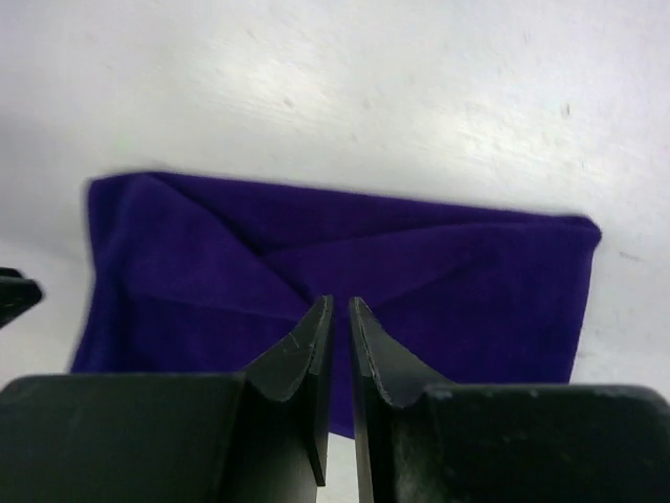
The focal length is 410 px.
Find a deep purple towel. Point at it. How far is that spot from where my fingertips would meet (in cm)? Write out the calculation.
Where the fingertips would meet: at (339, 307), depth ≈ 14.9 cm
Deep purple towel: at (213, 264), depth ≈ 24.8 cm
Forward = object depth − fingertip depth = 24.8 − 14.9 = 9.9 cm
Right of the fingertips ≈ -7.7 cm
Down from the fingertips ≈ -1.4 cm
Total distance = √(forward² + right² + down²) = √(9.9² + (-7.7)² + (-1.4)²) = 12.6 cm
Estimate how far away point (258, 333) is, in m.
0.253
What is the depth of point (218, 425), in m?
0.035
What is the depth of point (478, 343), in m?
0.230
